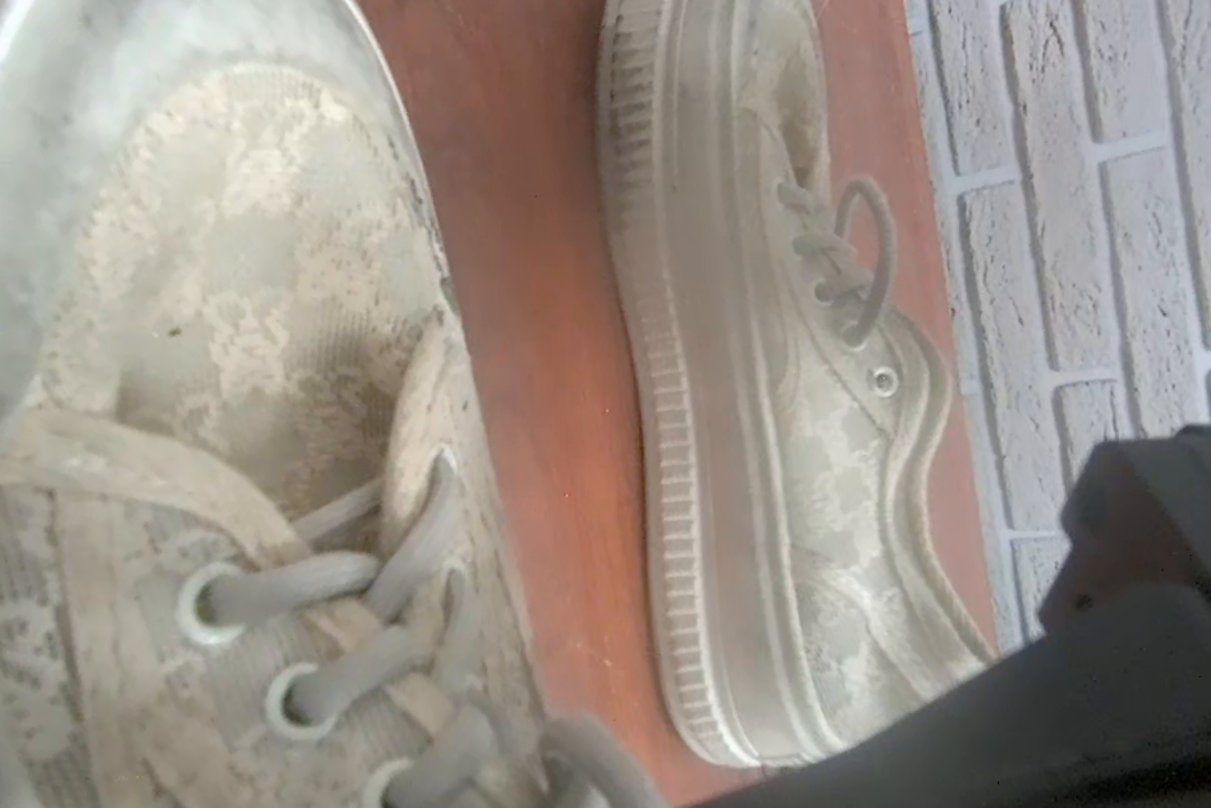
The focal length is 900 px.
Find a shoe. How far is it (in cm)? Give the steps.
Location: (815, 634)
Edge pixels: (634, 352), (903, 315)
Size in the image = sqrt((903 - 634)^2 + (352 - 315)^2) = 272 px
Real size: about 8.0 cm
Depth = focal length * real size / size in the image = 900 * 8.0 / 272 = 26.5 cm
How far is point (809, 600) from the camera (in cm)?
25.0
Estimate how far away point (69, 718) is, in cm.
9.4
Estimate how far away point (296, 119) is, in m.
0.12
